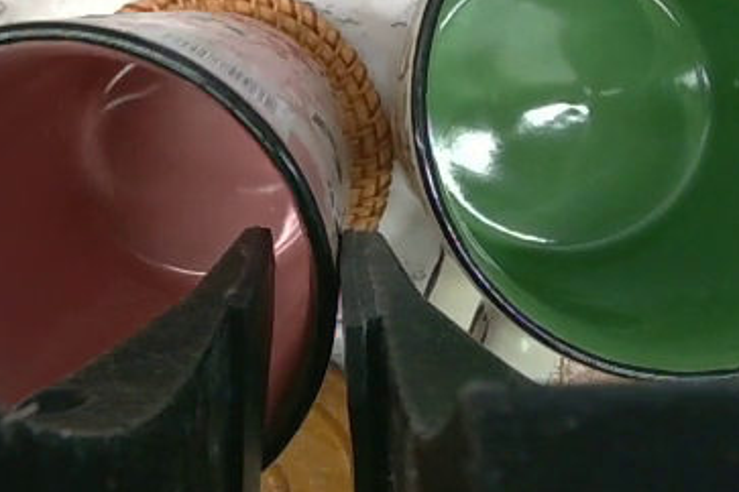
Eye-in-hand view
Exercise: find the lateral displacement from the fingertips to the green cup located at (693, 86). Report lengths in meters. 0.112 meters right
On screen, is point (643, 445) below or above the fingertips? below
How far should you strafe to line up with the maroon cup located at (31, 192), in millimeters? 66 millimeters left
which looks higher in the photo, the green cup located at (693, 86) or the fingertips the green cup located at (693, 86)
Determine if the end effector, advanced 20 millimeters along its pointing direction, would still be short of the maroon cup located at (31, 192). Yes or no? yes
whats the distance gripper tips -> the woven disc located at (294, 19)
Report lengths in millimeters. 114 millimeters
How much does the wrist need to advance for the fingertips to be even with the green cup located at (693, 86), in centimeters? 8.2 centimeters
